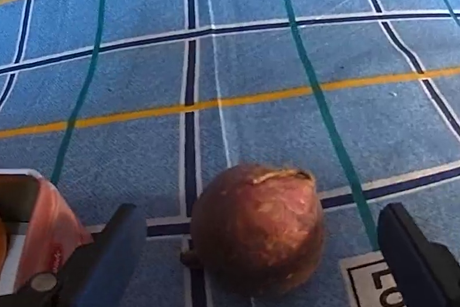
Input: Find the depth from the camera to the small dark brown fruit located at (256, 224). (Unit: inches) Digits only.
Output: 4.2
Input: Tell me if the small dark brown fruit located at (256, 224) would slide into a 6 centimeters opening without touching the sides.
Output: Yes
